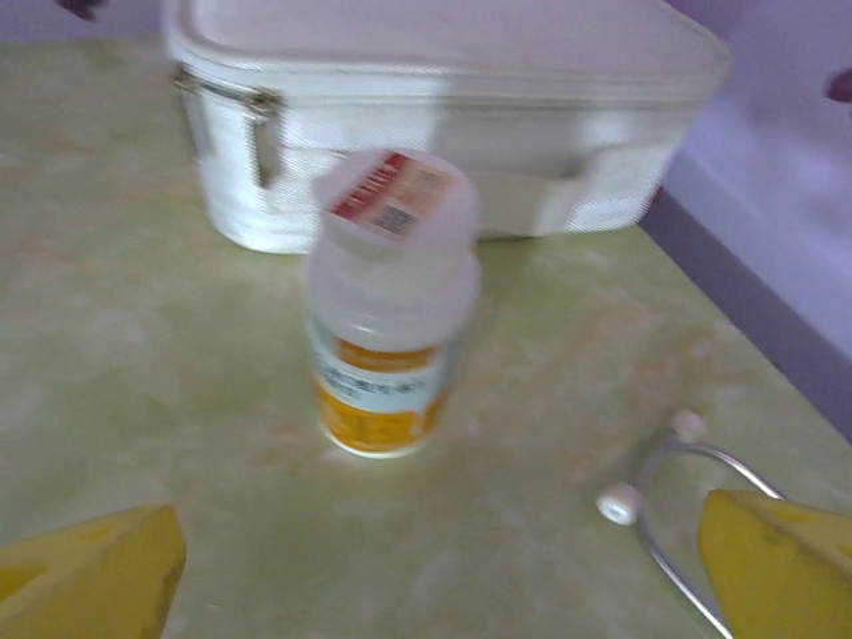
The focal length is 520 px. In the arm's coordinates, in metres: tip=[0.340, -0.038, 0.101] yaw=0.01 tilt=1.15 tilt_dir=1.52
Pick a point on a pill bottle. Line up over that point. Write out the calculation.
Pill bottle: pixel (393, 306)
Where the gripper would land: (405, 626)
Error right in the image ≈ -0.010 m
Error up in the image ≈ 0.054 m
Image right, in the arm's axes = (cos(yaw), sin(yaw)) = (cos(0.01), sin(0.01)) = (1.000, 0.010)
Image up, in the arm's axes = (-sin(yaw), cos(yaw)) = (-0.010, 1.000)
Move = error right × image right + error up × image up = -0.010 × (1.000, 0.010) + 0.054 × (-0.010, 1.000) = (-0.011, 0.054) m
Goal = tip + move = (0.340, -0.038) + (-0.011, 0.054) = (0.329, 0.016) m
Distance to move = √((-0.011)² + 0.054²) = 0.055 m
Already lined up (within 0.02 m)? 0.055 ≥ 0.02, so no
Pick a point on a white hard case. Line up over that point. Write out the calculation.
White hard case: pixel (438, 119)
Where the gripper would land: (405, 626)
Error right in the image ≈ 0.004 m
Error up in the image ≈ 0.162 m
Image right, in the arm's axes = (cos(yaw), sin(yaw)) = (cos(0.01), sin(0.01)) = (1.000, 0.010)
Image up, in the arm's axes = (-sin(yaw), cos(yaw)) = (-0.010, 1.000)
Move = error right × image right + error up × image up = 0.004 × (1.000, 0.010) + 0.162 × (-0.010, 1.000) = (0.002, 0.162) m
Goal = tip + move = (0.340, -0.038) + (0.002, 0.162) = (0.342, 0.124) m
Distance to move = √(0.002² + 0.162²) = 0.162 m
Already lined up (within 0.02 m)? 0.162 ≥ 0.02, so no
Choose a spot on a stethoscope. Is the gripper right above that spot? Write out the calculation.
Stethoscope: pixel (618, 505)
Where the gripper would land: (405, 626)
Error right in the image ≈ 0.074 m
Error up in the image ≈ 0.036 m
Image right, in the arm's axes = (cos(yaw), sin(yaw)) = (cos(0.01), sin(0.01)) = (1.000, 0.010)
Image up, in the arm's axes = (-sin(yaw), cos(yaw)) = (-0.010, 1.000)
Move = error right × image right + error up × image up = 0.074 × (1.000, 0.010) + 0.036 × (-0.010, 1.000) = (0.074, 0.037) m
Goal = tip + move = (0.340, -0.038) + (0.074, 0.037) = (0.414, -0.001) m
Distance to move = √(0.074² + 0.037²) = 0.083 m
Lined up (within 0.02 m)? 0.083 ≥ 0.02, so no
